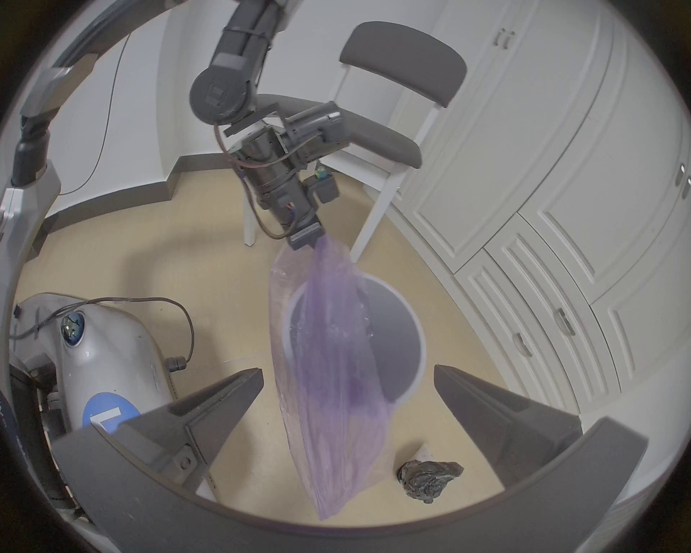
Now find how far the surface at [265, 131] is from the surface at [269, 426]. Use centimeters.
I'd say 50 centimeters.

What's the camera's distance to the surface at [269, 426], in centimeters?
Approximately 31 centimeters.

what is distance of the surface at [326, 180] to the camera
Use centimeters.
It's roughly 23 centimeters from the lens.

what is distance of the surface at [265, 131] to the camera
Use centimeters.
Maybe 15 centimeters.

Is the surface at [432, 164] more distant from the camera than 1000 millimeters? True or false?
false

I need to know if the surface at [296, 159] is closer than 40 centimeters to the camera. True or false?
true

